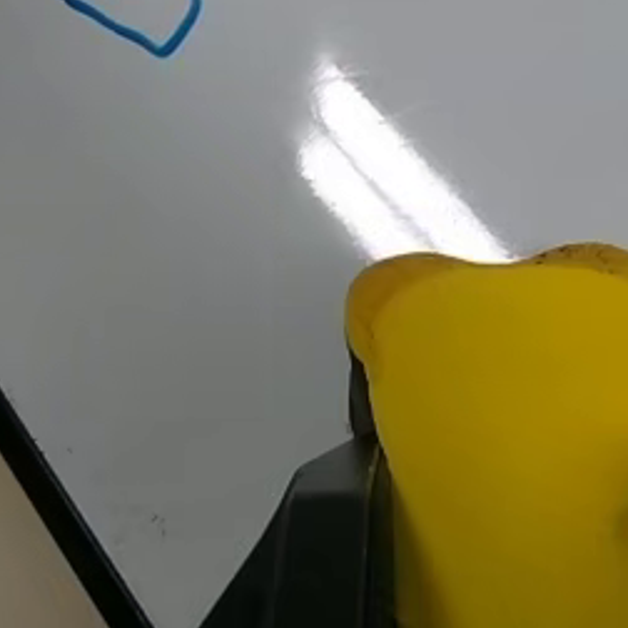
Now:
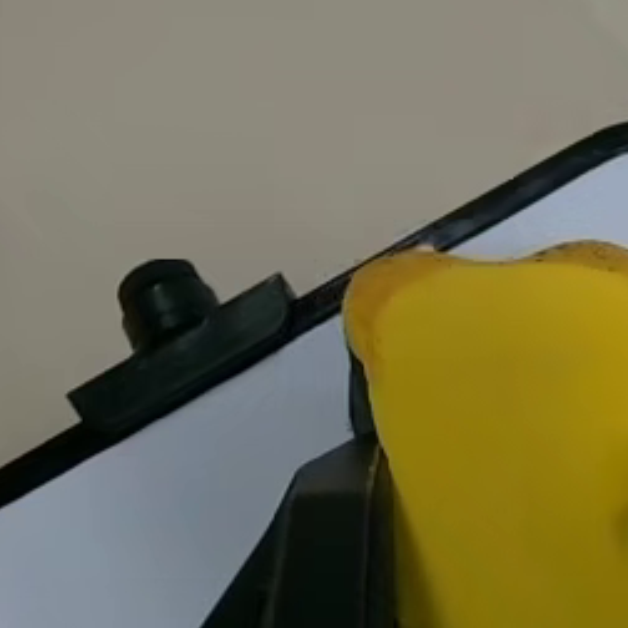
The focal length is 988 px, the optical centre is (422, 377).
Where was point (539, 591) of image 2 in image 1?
moved
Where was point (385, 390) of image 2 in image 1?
moved
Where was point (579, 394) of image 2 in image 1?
moved
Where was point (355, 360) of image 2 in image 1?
on the gripper
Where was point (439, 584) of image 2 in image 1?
moved
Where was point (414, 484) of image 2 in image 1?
moved
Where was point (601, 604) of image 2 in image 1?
moved
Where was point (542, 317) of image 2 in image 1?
moved
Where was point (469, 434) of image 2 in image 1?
moved
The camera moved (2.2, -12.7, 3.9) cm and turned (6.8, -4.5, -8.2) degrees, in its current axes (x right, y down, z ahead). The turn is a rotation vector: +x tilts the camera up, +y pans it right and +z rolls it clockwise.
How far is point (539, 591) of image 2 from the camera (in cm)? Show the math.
Same point in image 1: it moved, so can't triangulate
Depth ≈ 9.2 cm
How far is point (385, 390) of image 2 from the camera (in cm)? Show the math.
Same point in image 1: it moved, so can't triangulate
Depth ≈ 9.8 cm
